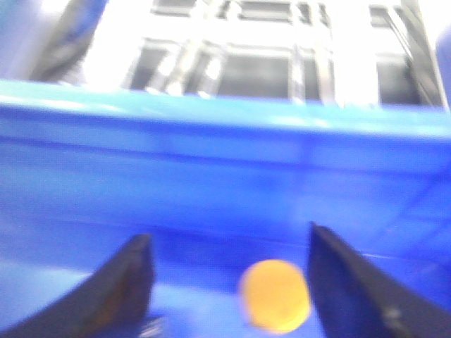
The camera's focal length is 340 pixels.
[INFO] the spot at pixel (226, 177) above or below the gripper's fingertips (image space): above
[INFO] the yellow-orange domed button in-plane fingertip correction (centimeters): right 2.7, down 6.9
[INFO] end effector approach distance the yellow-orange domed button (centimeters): 6.5
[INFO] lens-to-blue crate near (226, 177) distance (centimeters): 19.2
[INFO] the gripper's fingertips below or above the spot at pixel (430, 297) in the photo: above
